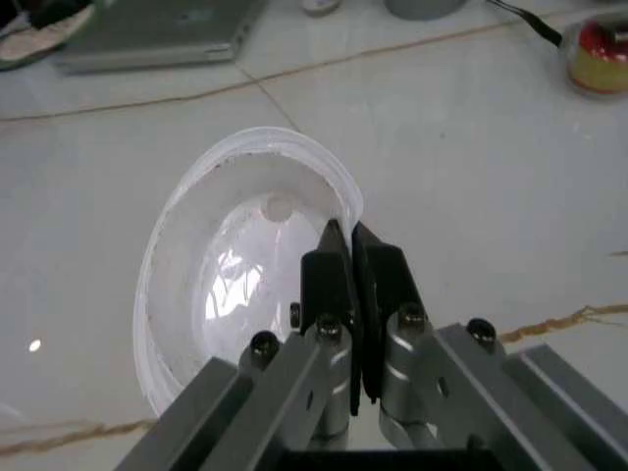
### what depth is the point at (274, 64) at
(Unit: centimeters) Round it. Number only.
39

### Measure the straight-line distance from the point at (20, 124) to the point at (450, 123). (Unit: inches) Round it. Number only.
22

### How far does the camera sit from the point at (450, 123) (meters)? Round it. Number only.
0.28

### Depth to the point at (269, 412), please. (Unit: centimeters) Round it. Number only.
6

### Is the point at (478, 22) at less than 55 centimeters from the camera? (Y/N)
Y

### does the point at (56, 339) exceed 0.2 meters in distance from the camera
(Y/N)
Y

